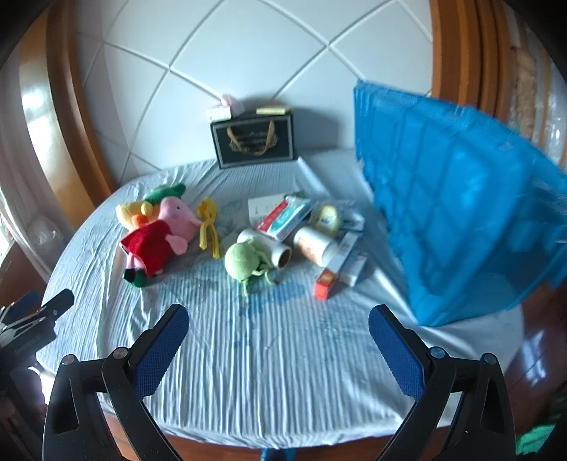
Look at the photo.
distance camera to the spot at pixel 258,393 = 25 cm
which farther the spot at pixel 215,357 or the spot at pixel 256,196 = The spot at pixel 256,196
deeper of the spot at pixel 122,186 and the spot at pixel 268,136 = The spot at pixel 122,186
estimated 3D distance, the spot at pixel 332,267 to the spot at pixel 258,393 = 23 cm
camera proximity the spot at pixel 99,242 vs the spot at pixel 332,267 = The spot at pixel 332,267
